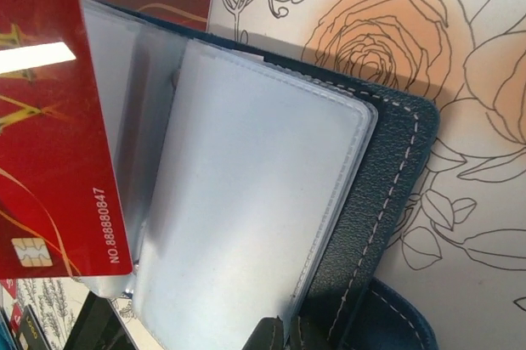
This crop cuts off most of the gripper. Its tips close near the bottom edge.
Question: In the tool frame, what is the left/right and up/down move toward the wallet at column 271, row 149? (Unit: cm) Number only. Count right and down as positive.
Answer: -0.6, -4.6

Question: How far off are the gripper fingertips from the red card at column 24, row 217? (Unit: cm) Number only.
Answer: 7.9

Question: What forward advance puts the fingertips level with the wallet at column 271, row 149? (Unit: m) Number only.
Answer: 0.017

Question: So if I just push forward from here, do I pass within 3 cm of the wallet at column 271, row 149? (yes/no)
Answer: No.

